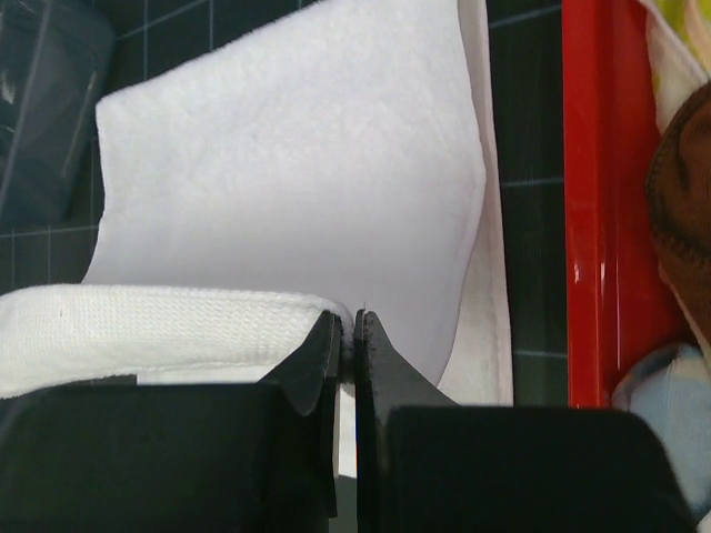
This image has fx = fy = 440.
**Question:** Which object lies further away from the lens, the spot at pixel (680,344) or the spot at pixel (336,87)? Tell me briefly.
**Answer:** That would be the spot at pixel (336,87).

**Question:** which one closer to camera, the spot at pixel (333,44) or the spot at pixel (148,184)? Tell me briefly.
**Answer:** The spot at pixel (333,44).

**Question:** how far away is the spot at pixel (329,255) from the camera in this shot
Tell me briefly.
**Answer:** Depth: 33.6 centimetres.

